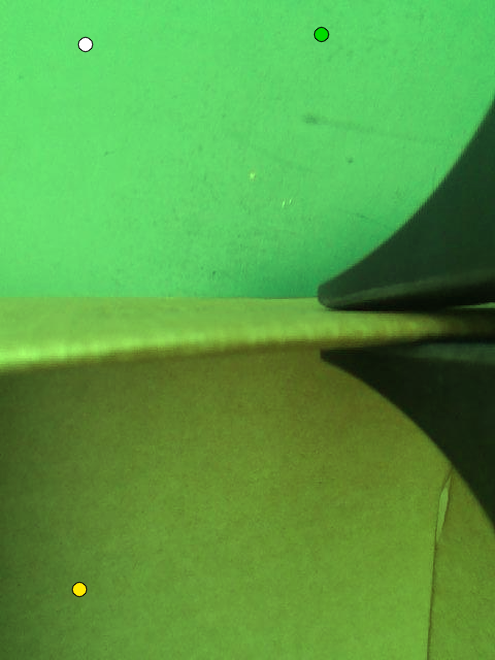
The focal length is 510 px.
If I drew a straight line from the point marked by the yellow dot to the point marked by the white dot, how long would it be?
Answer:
34.9 cm
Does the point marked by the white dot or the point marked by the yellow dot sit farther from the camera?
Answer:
the point marked by the white dot
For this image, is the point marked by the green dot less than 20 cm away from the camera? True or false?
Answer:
false
